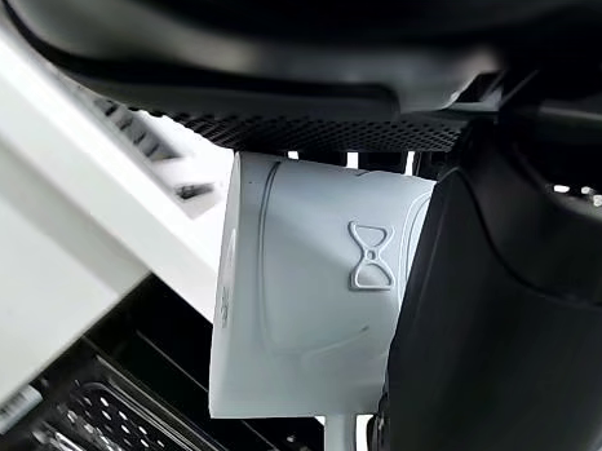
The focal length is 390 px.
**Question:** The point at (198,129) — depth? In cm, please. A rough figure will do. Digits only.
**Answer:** 9

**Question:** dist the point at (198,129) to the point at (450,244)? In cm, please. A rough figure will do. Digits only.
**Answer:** 6

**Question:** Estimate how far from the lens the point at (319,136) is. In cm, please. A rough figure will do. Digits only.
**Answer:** 9

